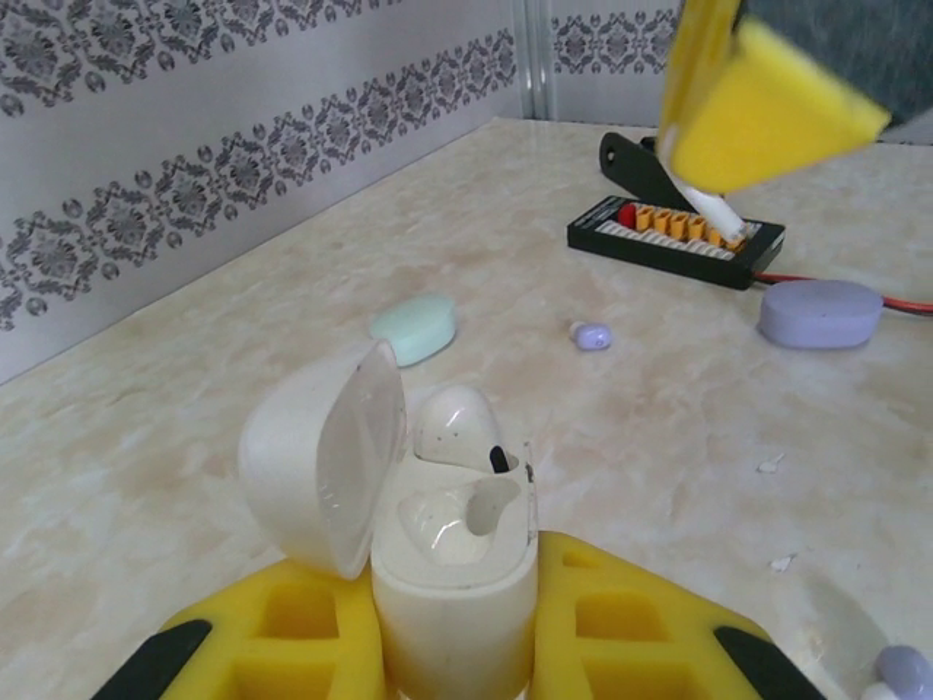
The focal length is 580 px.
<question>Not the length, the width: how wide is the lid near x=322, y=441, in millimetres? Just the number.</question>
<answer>21</answer>
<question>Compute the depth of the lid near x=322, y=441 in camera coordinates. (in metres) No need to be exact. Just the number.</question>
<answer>0.07</answer>
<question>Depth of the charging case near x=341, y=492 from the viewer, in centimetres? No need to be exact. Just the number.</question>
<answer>7</answer>
